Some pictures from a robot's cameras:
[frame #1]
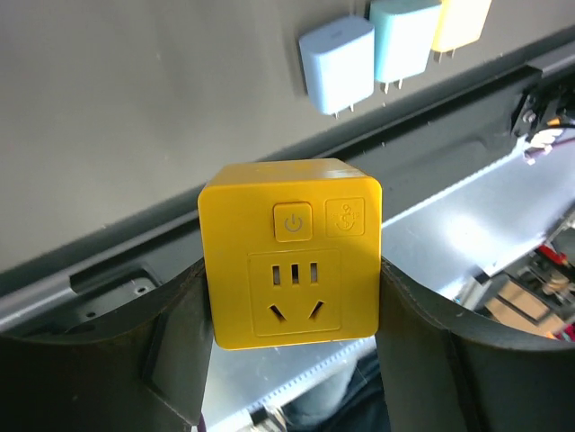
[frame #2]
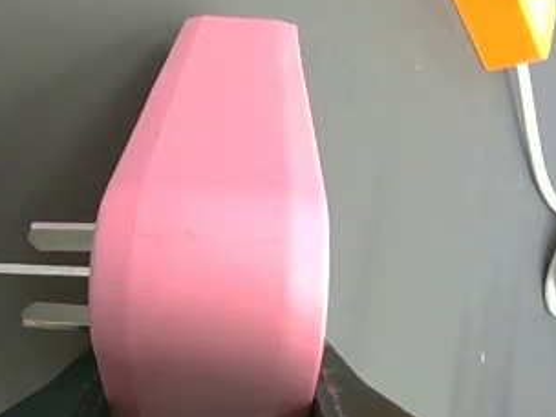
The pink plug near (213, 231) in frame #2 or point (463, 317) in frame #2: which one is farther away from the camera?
point (463, 317) in frame #2
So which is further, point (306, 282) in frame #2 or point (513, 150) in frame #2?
point (513, 150) in frame #2
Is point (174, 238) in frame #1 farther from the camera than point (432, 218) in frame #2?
no
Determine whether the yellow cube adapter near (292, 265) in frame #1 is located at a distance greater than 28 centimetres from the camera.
no
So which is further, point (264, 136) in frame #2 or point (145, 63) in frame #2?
point (145, 63) in frame #2
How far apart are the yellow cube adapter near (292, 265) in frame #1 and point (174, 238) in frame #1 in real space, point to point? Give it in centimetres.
18.0
